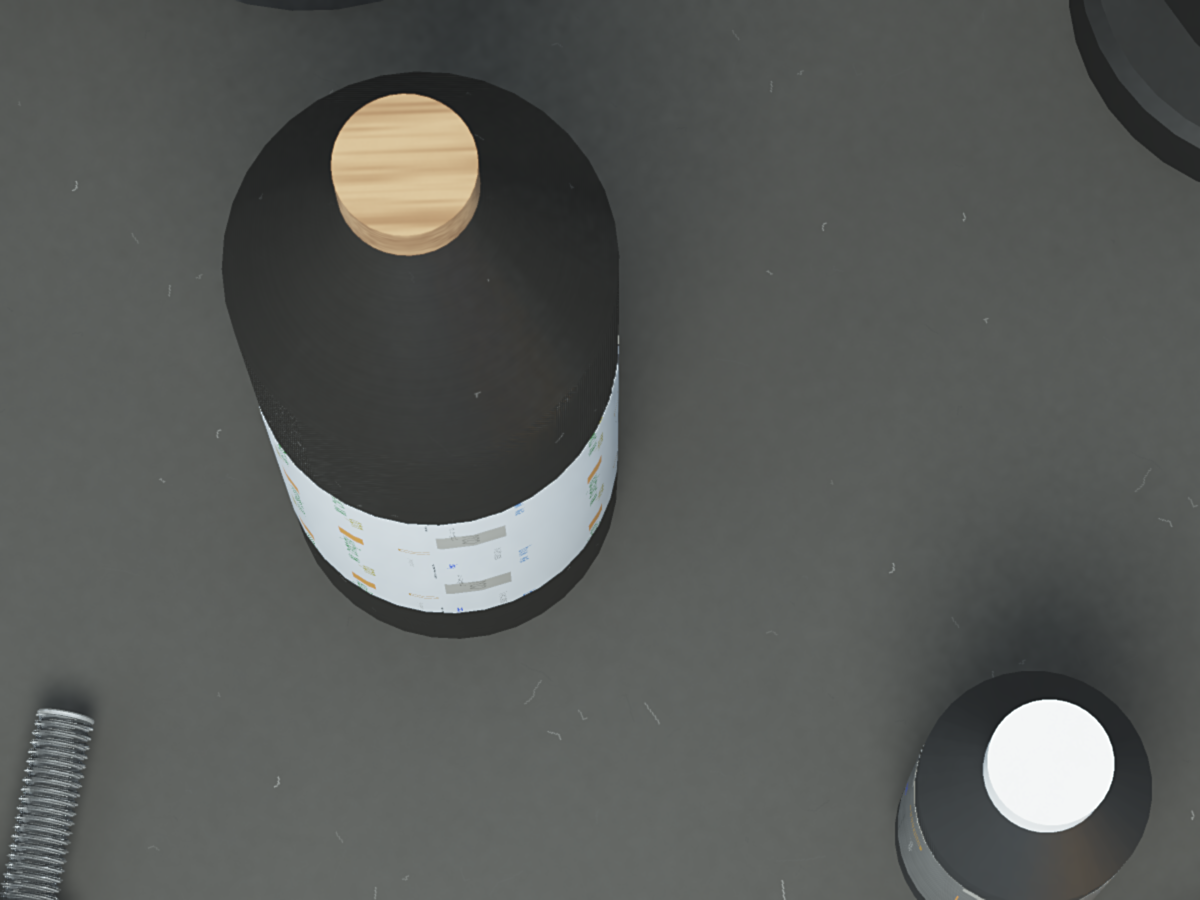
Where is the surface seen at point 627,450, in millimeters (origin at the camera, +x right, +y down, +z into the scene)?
(7, 0, 1227)

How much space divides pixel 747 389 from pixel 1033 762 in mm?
192

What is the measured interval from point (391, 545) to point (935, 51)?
0.25 metres

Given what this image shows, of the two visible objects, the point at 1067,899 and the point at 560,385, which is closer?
the point at 560,385

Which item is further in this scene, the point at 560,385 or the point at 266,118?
the point at 266,118

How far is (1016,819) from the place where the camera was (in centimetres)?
107.8

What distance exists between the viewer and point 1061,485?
1.22 metres

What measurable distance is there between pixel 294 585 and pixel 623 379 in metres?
0.11

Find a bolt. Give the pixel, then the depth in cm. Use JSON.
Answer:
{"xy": [47, 805], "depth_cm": 118.9}

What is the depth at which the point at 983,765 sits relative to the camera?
3.566 feet

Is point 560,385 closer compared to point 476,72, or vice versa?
point 560,385

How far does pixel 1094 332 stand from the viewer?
1.23 metres

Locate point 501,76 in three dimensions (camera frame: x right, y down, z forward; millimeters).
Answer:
(-27, -103, 1249)

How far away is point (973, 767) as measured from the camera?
109.4cm

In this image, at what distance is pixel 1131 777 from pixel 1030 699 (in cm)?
3.1

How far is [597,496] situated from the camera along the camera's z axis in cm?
114.4

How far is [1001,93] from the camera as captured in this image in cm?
124.8

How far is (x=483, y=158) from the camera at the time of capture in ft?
3.12
